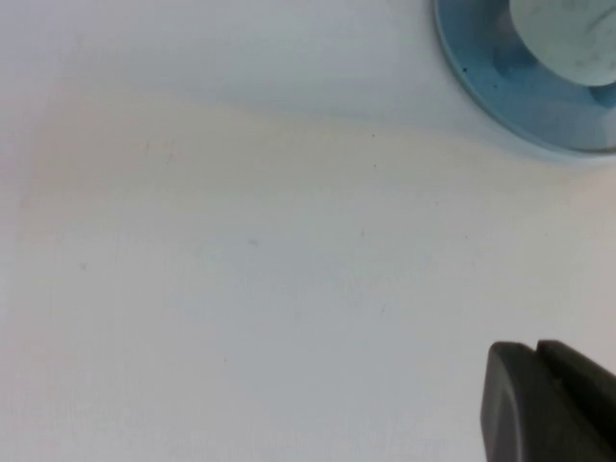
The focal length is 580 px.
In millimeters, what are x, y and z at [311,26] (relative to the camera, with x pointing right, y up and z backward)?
(4, 132, -363)

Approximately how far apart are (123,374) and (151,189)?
95 mm

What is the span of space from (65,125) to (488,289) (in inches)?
9.71

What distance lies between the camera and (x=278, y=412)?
283 mm

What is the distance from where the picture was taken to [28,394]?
25.9cm

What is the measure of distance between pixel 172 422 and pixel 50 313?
0.249ft

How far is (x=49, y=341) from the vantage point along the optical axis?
0.879 feet

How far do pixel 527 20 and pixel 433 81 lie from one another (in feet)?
0.251

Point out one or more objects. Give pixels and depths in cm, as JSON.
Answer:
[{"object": "stand", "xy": [481, 77], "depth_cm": 38.0}]

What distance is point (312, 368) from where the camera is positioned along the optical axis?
29.4 cm

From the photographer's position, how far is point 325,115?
13.56 inches

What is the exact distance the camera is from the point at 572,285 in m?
0.350

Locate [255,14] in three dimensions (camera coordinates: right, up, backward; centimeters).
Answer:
(-3.0, 13.6, -35.5)

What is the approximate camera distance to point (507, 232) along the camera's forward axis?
13.79 inches

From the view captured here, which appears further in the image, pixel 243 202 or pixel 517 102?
pixel 517 102

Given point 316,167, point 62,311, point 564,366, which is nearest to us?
point 564,366

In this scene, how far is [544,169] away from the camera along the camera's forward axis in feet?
1.224

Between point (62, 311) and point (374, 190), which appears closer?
point (62, 311)
